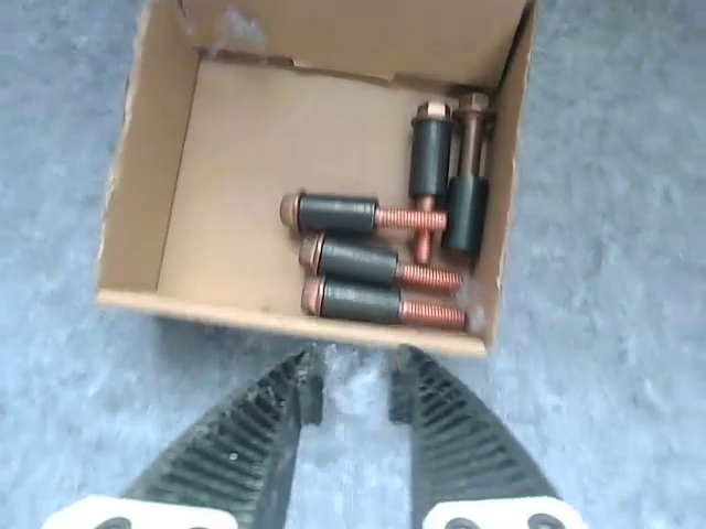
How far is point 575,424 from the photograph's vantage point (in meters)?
0.228

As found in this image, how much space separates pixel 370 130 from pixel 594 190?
111 millimetres

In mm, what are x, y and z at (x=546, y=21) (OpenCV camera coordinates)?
(90, -121, 248)

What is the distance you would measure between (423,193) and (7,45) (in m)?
0.230

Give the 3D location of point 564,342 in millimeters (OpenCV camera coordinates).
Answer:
(92, 36, 232)

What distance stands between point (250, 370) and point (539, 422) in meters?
0.136

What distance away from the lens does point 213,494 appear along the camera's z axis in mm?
79

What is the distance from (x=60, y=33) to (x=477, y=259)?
24.1 centimetres

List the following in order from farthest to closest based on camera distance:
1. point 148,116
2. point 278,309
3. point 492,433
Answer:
1. point 278,309
2. point 148,116
3. point 492,433

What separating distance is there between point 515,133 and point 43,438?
0.830 feet

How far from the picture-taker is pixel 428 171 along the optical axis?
8.77 inches

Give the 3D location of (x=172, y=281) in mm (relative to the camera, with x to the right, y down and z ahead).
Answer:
(-92, 8, 238)

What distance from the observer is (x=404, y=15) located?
210 mm

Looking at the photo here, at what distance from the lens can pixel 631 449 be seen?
0.227m

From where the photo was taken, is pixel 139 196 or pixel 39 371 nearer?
pixel 139 196

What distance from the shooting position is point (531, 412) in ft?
0.753

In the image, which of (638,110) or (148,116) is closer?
(148,116)

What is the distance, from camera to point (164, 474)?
0.081 m

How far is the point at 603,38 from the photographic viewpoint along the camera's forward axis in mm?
247

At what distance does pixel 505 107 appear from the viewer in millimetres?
217

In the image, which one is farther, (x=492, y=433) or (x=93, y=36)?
(x=93, y=36)

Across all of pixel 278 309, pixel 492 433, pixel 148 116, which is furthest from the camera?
pixel 278 309

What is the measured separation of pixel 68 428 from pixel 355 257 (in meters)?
0.159
